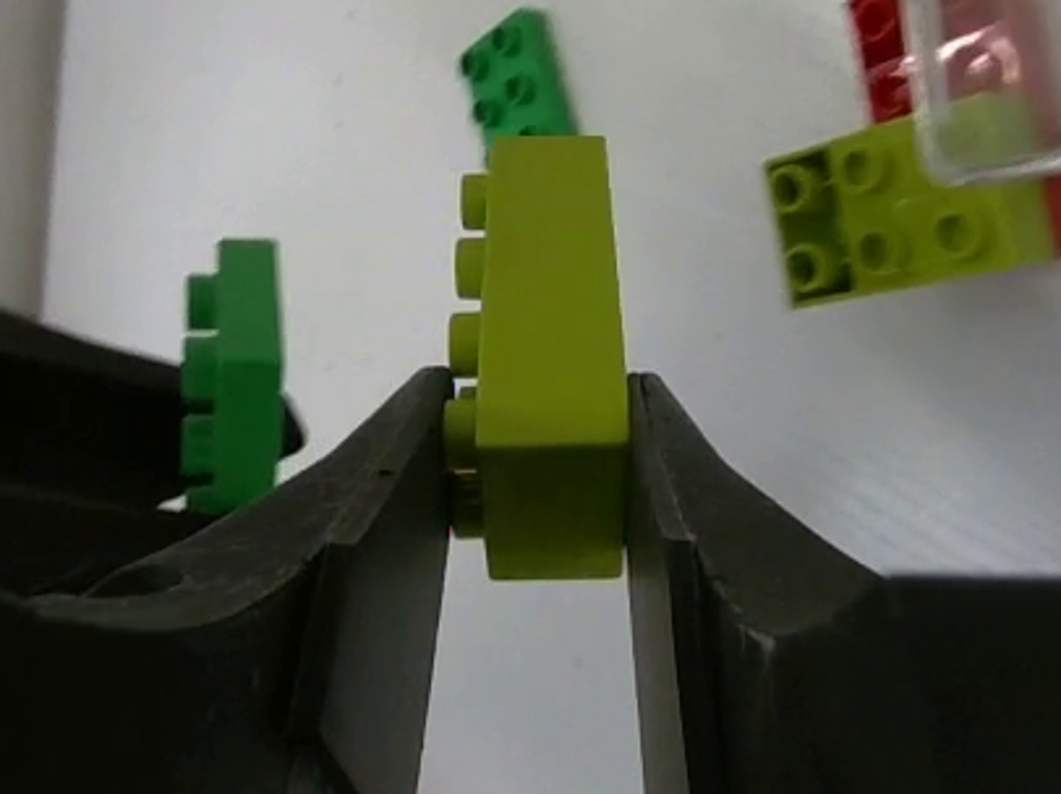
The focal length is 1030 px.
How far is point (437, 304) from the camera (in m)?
0.354
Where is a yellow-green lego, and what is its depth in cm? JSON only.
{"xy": [542, 427], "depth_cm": 12.8}
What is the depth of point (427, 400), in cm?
12.8
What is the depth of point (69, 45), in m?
0.590
